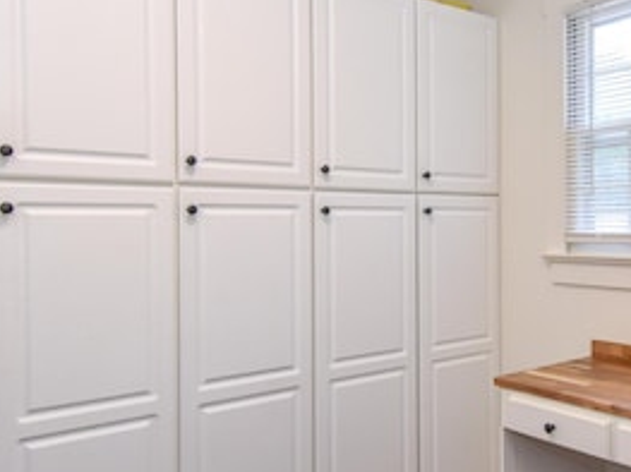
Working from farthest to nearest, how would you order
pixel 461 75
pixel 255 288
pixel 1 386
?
pixel 461 75 → pixel 255 288 → pixel 1 386

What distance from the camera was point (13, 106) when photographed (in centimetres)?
192

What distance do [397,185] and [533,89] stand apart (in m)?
0.75

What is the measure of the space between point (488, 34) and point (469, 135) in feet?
1.52

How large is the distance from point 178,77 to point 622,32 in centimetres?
160

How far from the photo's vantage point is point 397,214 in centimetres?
258

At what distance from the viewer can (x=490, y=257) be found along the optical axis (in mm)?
2847

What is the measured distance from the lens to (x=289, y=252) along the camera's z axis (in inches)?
92.7

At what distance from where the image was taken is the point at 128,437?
2078mm

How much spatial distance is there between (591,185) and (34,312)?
1944mm

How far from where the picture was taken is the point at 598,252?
96.1 inches

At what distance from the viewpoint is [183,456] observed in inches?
85.4

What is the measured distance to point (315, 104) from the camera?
7.85 ft

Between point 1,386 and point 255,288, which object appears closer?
point 1,386

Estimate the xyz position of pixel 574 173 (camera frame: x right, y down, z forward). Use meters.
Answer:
(1.05, -0.25, 2.53)

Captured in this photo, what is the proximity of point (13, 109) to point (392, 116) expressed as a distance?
1.27m

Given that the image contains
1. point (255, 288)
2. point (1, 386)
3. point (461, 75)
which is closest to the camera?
point (1, 386)

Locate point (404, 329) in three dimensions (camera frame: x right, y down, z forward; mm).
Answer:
(366, 370, 2612)

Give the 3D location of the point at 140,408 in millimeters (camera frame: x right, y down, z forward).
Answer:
(-501, 514, 2094)

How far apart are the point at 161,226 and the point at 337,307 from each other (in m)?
0.71

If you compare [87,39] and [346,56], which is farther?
[346,56]

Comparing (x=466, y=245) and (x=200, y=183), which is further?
(x=466, y=245)

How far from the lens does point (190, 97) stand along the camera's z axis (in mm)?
2164
